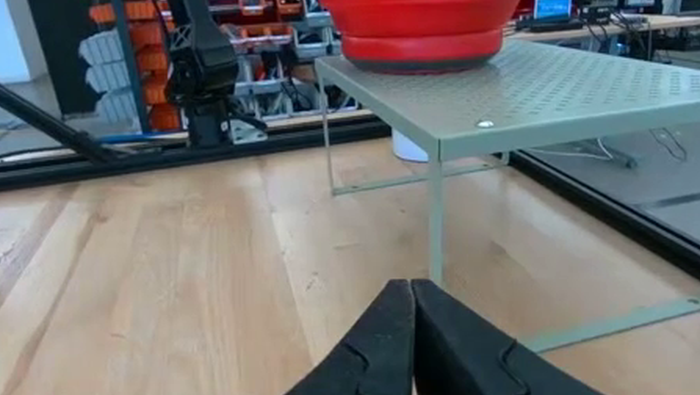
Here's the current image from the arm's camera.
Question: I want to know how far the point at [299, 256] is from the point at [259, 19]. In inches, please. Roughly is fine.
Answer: 80 inches

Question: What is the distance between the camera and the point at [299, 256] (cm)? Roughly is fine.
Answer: 46 centimeters

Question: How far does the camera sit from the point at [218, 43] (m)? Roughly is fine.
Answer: 0.69 meters

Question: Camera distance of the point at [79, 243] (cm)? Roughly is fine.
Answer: 52 centimeters

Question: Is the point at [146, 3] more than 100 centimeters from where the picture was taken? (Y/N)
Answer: Y

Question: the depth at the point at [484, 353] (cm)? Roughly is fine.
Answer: 7 centimeters

